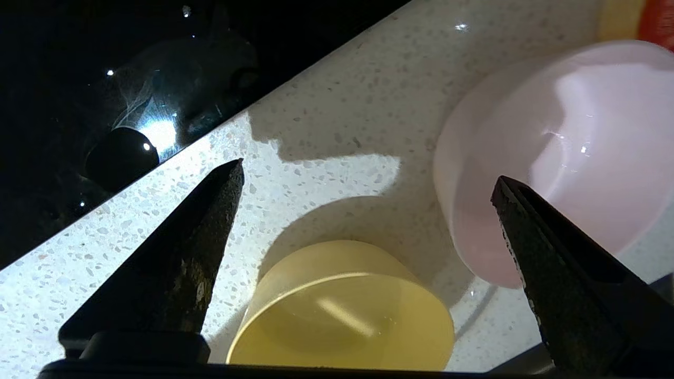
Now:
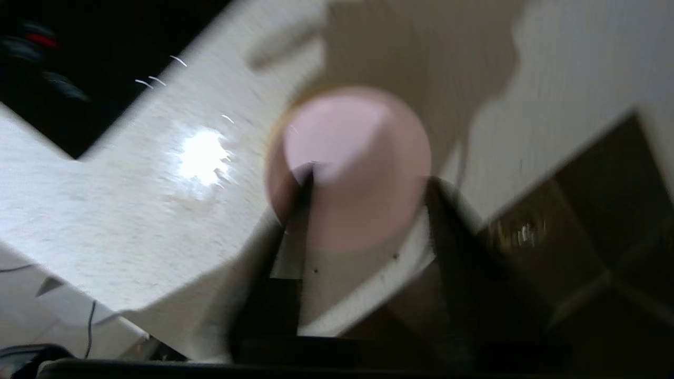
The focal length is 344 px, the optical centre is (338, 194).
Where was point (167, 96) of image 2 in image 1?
[109, 226]
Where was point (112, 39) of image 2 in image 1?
[25, 150]
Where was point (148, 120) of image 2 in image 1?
[76, 254]
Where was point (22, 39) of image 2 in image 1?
out of view
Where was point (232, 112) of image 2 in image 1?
hidden
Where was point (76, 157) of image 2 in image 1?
out of view
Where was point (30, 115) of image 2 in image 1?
out of view
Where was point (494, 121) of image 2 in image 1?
hidden
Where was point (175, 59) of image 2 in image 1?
[127, 183]
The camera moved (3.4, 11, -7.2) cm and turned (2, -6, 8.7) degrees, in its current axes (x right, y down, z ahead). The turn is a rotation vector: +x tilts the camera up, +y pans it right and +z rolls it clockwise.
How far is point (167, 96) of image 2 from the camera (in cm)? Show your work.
Match in image 1: (109, 226)
Lens distortion: small
Corrected for the turn = (109, 226) rotated by (-2, 6, -8.7) degrees = (164, 266)
Shift in y = 266 - 96 = 170 px
Pixels from centre = 266 - 194 = 72 px
Depth = (focal length * move down - pixels from centre * move ahead) / shift = (344 * 11 - 72 * (-7.2)) / 170 = (3784 - (-518.4)) / 170 = 4302.4 / 170 = 25.3 cm
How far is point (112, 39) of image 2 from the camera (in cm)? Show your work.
Match in image 1: (25, 150)
Lens distortion: small
Corrected for the turn = (25, 150) rotated by (-2, 6, -8.7) degrees = (84, 206)
Shift in y = 206 - 39 = 167 px
Pixels from centre = 206 - 194 = 12 px
Depth = (focal length * move down - pixels from centre * move ahead) / shift = (344 * 11 - 12 * (-7.2)) / 167 = (3784 - (-86.4)) / 167 = 3870.4 / 167 = 23.2 cm
